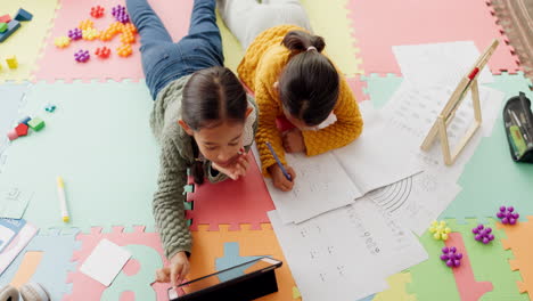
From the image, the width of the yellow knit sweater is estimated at 0.34 metres.
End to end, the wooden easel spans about 0.33 metres.
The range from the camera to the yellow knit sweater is 1.75 metres.
